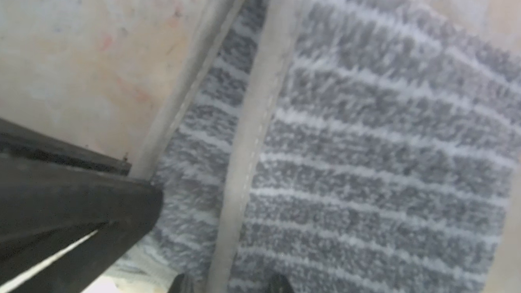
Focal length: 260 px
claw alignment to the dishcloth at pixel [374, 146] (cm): 4 right, then 5 up
